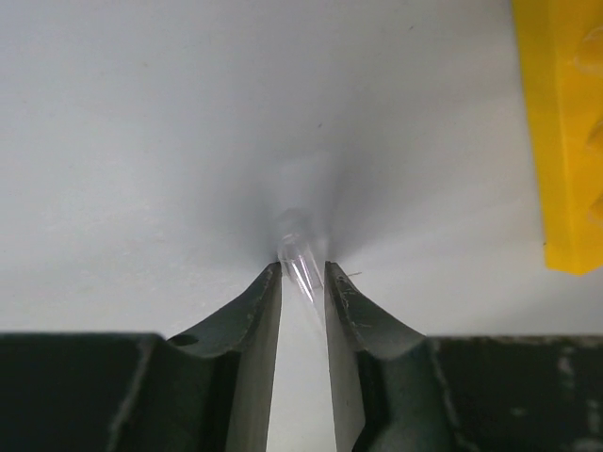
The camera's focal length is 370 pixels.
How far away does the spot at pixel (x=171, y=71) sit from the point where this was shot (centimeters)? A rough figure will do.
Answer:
~10 centimeters
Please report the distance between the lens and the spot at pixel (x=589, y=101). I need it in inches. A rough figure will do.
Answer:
~5 inches
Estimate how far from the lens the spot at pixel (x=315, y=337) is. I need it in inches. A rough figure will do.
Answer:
~7 inches
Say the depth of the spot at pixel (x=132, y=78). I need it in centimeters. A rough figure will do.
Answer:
~10 centimeters
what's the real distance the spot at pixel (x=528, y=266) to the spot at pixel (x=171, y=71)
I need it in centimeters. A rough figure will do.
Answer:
~17 centimeters
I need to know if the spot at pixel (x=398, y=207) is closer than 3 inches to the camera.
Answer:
no
